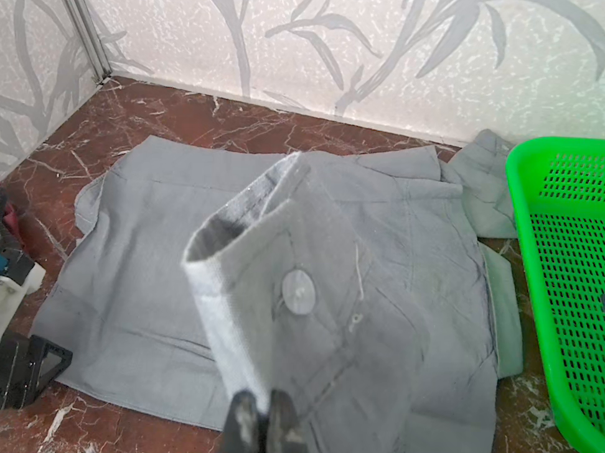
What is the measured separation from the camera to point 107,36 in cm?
88.5

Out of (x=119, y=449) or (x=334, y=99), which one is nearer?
(x=119, y=449)

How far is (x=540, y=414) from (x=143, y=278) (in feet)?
1.659

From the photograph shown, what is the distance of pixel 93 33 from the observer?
882 millimetres

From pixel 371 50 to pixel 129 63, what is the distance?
1.892 feet

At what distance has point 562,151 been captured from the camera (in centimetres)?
59.9

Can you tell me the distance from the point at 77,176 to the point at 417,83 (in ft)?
2.056

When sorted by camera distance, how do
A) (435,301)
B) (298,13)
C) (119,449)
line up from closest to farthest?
1. (119,449)
2. (435,301)
3. (298,13)

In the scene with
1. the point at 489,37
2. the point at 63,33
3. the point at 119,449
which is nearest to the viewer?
the point at 119,449

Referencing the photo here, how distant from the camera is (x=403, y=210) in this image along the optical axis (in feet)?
2.086

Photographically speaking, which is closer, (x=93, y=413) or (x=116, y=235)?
(x=93, y=413)

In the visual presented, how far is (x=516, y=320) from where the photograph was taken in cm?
54.7

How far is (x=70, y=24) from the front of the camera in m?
0.847

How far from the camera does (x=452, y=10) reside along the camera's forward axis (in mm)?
612

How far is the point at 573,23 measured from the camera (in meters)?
0.578

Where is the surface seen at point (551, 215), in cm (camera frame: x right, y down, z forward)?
(34.8, -2.0, 64.4)

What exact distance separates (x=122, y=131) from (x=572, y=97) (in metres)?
0.773

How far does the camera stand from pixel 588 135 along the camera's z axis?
68.8cm

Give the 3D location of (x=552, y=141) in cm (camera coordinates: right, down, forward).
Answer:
(33.2, -11.2, 59.9)

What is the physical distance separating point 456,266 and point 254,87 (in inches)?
19.99

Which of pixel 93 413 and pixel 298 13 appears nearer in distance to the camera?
pixel 93 413

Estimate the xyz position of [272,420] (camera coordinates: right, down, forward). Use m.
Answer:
(-0.006, 0.035, 0.087)

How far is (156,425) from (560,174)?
60.7 centimetres
